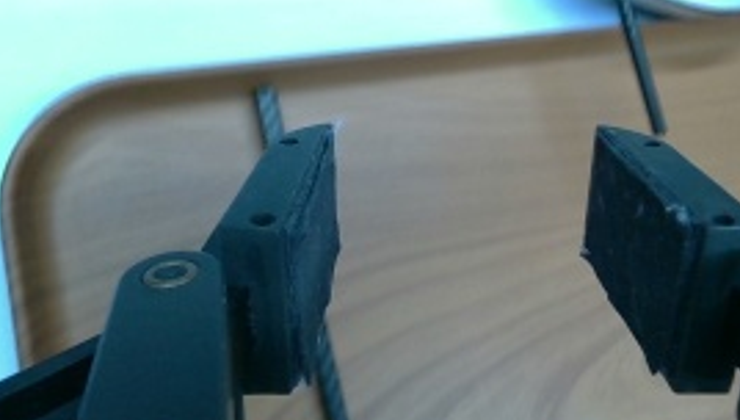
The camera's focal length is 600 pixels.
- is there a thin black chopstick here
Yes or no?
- Yes.
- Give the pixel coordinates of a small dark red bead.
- Not in this picture.
